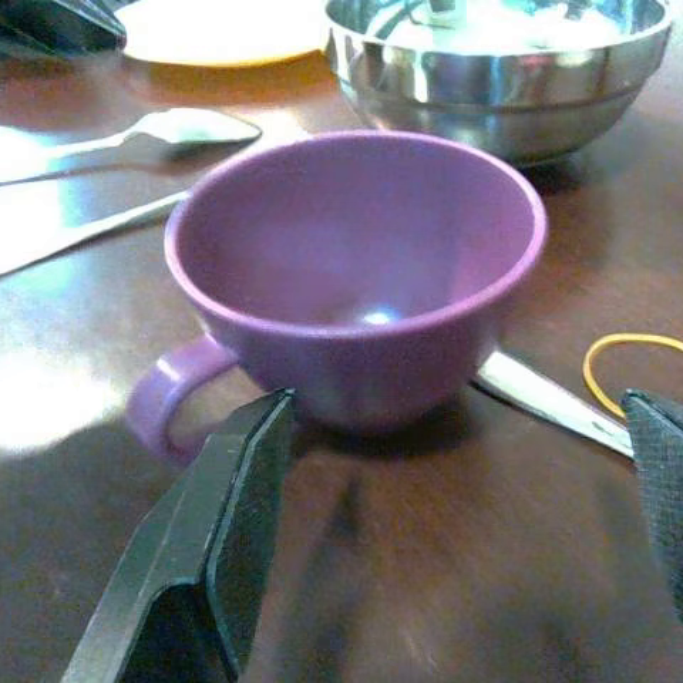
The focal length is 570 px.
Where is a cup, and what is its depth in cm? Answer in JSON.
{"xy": [352, 263], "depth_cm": 20.3}
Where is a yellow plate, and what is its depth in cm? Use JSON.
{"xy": [168, 32], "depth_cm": 46.3}
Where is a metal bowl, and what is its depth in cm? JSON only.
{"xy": [532, 93], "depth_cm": 23.4}
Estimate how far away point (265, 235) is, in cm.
18.2
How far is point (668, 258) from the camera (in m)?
0.245
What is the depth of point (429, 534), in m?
0.154
